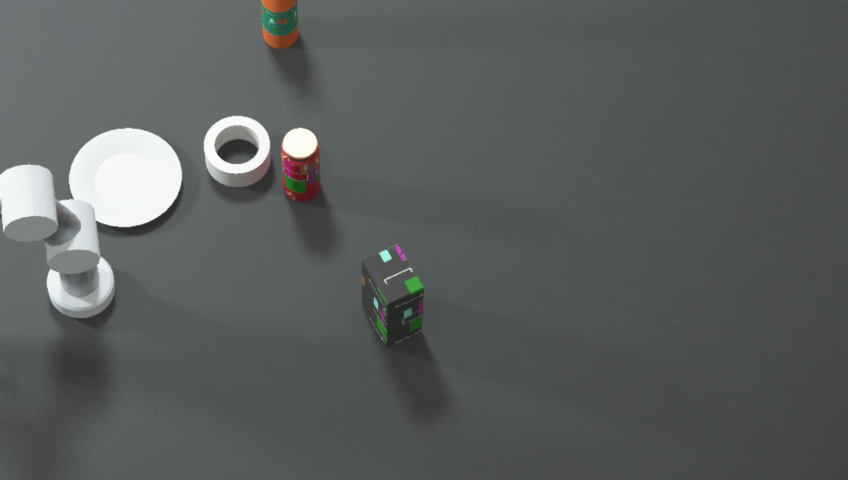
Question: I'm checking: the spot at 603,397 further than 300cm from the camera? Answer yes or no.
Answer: yes

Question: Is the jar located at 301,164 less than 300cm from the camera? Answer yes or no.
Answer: no

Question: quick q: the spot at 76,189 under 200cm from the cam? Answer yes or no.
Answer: no

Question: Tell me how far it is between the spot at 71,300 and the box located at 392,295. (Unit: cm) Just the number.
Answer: 54

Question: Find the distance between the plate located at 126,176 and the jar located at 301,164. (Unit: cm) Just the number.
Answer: 32

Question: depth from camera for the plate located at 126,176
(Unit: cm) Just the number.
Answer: 448

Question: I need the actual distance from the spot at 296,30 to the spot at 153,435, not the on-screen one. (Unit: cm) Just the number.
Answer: 77

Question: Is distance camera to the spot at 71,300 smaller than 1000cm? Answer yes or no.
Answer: yes

